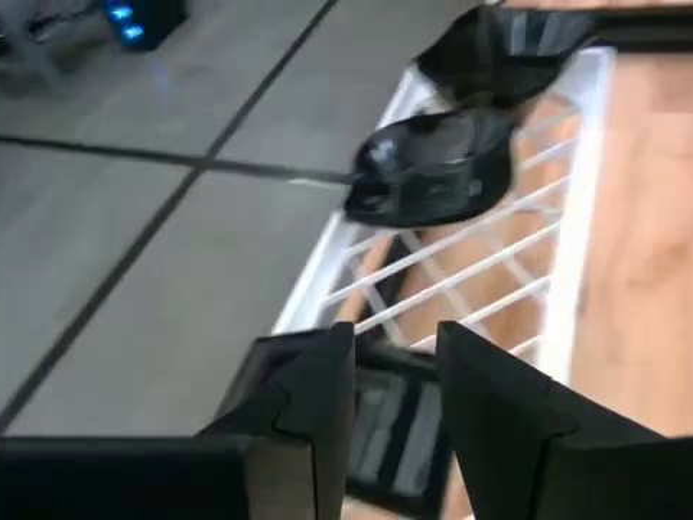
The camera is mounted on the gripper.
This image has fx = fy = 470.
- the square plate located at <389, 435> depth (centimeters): 18.8
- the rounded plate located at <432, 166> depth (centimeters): 26.2
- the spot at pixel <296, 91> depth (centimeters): 225.0
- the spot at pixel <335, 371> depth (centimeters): 7.8
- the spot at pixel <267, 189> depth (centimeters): 185.1
